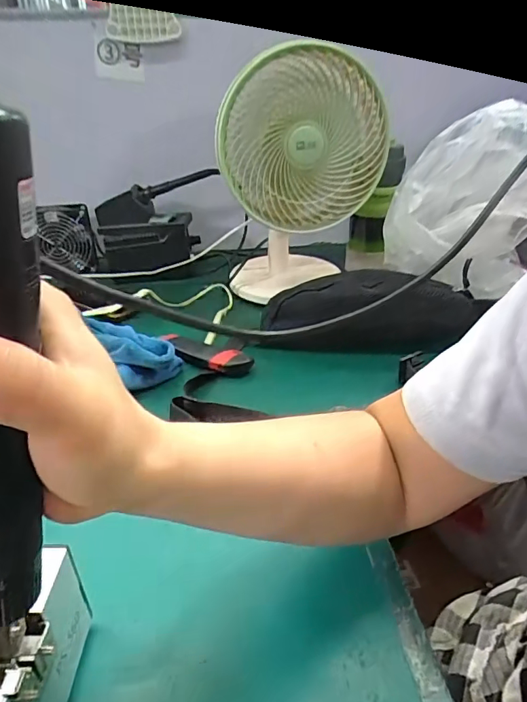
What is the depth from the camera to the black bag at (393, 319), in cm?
62.8
